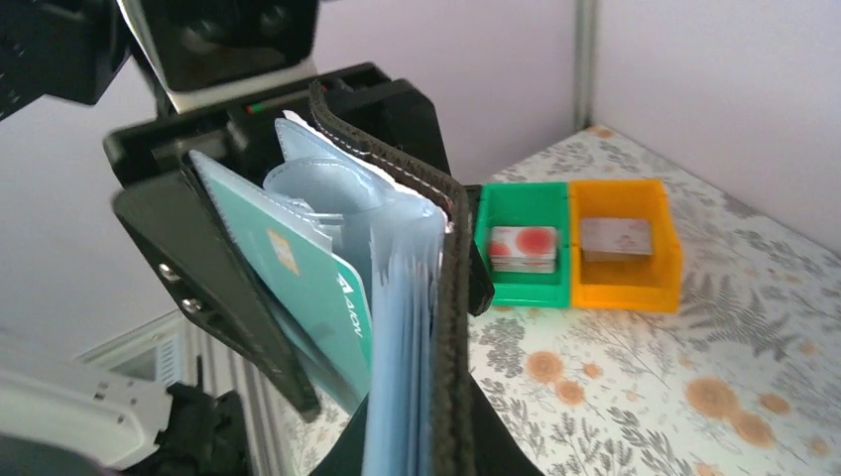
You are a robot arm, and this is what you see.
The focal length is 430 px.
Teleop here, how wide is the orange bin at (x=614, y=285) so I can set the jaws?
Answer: about 12.2 centimeters
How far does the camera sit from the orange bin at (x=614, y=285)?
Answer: about 55.7 centimeters
